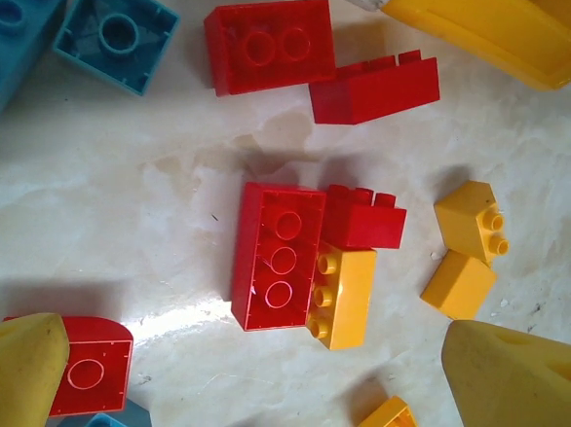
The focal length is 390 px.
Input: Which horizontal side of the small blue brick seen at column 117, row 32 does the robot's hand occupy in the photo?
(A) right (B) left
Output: A
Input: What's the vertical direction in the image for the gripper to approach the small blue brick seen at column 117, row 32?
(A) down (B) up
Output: B
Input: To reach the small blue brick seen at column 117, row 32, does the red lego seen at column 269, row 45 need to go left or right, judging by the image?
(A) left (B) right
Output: A
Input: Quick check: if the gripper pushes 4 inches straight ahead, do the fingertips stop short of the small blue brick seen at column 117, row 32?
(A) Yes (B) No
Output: B
